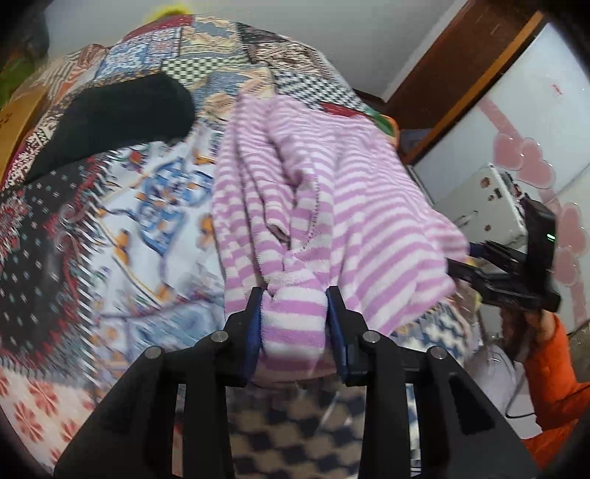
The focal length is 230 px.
Between the surface at <353, 252> and the surface at <463, 195>, what's the distance? Round it. Spell it out.
one hundred centimetres
What depth would a depth sensor at the camera report for the surface at <463, 195>? Round it. Spell it out.
eighty-one centimetres
How far back from the lens is the surface at <149, 214>? Round it. Spell it out.
sixteen centimetres
Which would the camera see as farther away: the surface at <176, 180> or the surface at <359, 265>?
the surface at <176, 180>
how far between the surface at <176, 180> and the surface at <149, 214>
Round it. Spell it out.
four centimetres
